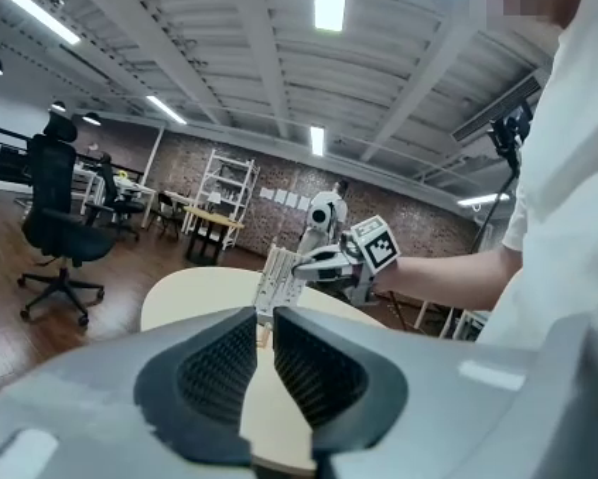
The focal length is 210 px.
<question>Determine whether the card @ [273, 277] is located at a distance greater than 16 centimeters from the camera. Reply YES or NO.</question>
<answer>YES</answer>
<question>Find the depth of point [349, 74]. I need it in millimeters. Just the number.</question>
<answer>2142</answer>
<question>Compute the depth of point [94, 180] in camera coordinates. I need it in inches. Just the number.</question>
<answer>105.2</answer>
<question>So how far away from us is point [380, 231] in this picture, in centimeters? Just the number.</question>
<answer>36.4</answer>
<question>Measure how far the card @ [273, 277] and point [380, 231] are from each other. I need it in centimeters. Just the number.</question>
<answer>20.6</answer>
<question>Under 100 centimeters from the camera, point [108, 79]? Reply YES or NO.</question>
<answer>NO</answer>
